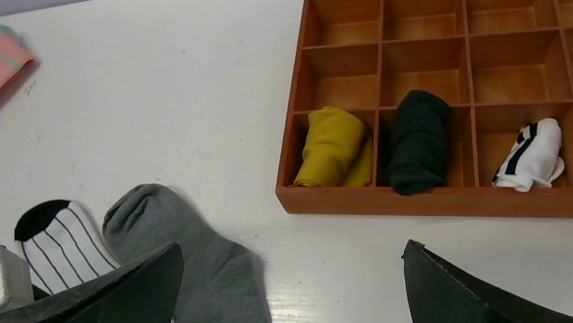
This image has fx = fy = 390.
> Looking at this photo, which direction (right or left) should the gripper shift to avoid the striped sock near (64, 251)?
right
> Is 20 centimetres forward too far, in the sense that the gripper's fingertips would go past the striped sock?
Yes
